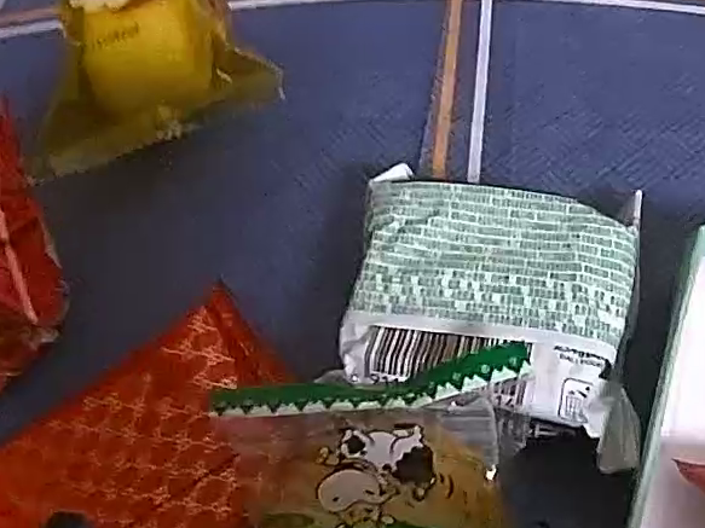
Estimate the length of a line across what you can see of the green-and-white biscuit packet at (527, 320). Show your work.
True span ≈ 5.9 cm
Edges: (351, 299), (626, 332)
Apparent span = √((626 − 351)² + (332 − 299)²) = 277 px
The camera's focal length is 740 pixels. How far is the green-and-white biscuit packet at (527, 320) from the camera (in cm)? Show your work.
Depth = focal length × true span ÷ apparent span = 740 × 5.9 ÷ 277 = 15.8 cm
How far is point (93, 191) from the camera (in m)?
0.22
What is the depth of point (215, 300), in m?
0.19
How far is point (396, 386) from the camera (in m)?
0.14
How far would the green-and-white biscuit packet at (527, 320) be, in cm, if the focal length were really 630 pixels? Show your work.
Depth = focal length × true span ÷ apparent span = 630 × 5.9 ÷ 277 = 13.4 cm
